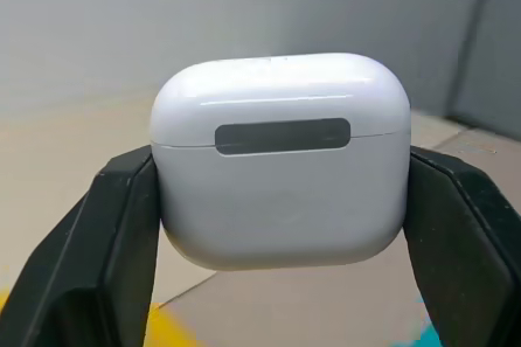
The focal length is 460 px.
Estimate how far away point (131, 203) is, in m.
0.074
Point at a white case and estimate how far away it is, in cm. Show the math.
Position in the image: (282, 152)
Opposite edges: (158, 167), (408, 155)
Apparent span = √((408 - 158)² + (167 - 155)²) = 250 px
Actual span ≈ 4.6 cm
Distance from the camera = focal length × actual span / apparent span = 460 × 4.6 / 250 = 8.5 cm
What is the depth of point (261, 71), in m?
0.084
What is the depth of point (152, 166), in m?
0.089
